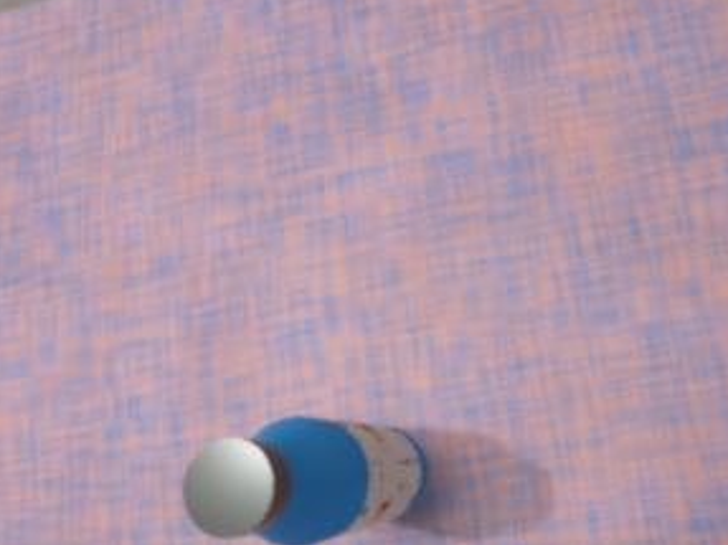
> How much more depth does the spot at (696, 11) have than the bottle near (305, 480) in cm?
13.0 centimeters.
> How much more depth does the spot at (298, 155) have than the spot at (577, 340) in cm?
8.3 centimeters.
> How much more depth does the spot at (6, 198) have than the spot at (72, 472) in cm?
6.8 centimeters.
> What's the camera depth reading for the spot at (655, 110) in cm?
34.7 centimeters.
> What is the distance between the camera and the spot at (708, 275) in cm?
31.6 centimeters.
